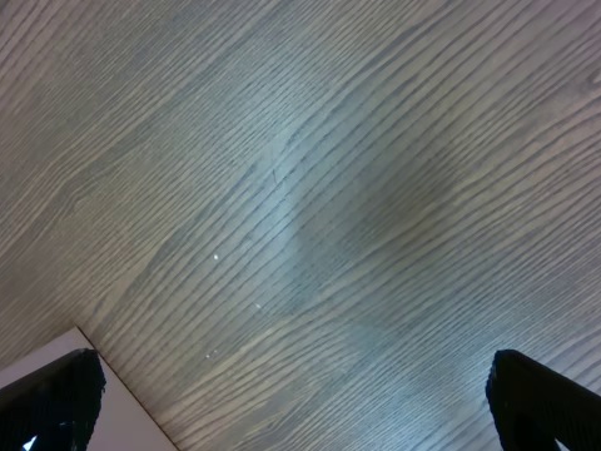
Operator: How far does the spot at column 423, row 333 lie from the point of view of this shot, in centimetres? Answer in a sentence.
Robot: Seen from the camera, the spot at column 423, row 333 lies at a depth of 35.5cm.
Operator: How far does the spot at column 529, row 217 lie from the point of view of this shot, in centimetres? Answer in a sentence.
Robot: Seen from the camera, the spot at column 529, row 217 lies at a depth of 33.4cm.
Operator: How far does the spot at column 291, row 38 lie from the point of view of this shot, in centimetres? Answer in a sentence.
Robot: Seen from the camera, the spot at column 291, row 38 lies at a depth of 33.3cm.
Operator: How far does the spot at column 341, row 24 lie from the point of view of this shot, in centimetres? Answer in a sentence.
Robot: Seen from the camera, the spot at column 341, row 24 lies at a depth of 32.8cm.
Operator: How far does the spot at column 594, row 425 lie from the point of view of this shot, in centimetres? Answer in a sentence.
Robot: Seen from the camera, the spot at column 594, row 425 lies at a depth of 6.4cm.
